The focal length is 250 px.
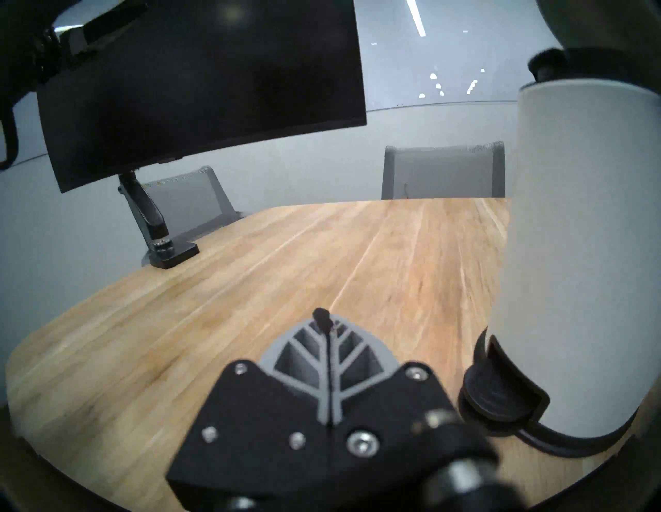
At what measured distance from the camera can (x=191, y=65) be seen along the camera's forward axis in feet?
1.268

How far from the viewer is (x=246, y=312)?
0.346 m

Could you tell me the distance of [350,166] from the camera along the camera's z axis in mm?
2741

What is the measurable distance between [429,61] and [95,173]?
2587mm

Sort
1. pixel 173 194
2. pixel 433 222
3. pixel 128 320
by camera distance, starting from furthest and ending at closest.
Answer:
pixel 173 194 > pixel 433 222 > pixel 128 320

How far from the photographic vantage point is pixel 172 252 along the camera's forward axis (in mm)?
556

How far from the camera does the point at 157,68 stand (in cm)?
38.8

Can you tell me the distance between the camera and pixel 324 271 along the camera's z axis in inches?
17.16

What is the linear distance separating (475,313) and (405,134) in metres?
2.473

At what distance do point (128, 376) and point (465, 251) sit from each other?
21.06 inches

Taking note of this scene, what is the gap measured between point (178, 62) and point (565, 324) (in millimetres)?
615

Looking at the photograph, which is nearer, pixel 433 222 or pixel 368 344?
pixel 368 344

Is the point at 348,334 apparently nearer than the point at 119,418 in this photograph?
Yes

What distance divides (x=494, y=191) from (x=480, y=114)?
170.2cm

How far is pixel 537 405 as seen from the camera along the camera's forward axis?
0.455 feet

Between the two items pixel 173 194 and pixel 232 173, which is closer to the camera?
pixel 173 194

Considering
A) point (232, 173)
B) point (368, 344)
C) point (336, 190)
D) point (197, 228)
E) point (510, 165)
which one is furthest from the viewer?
point (336, 190)

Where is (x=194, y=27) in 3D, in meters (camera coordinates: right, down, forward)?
(-0.230, -0.386, 0.353)

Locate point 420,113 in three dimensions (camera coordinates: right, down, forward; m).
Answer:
(0.873, -1.283, 2.227)

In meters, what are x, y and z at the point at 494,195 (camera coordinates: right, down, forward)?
(0.608, -0.198, 0.853)

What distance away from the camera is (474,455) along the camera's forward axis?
43 millimetres

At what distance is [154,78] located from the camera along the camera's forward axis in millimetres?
398

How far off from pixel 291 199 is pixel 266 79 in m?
2.864
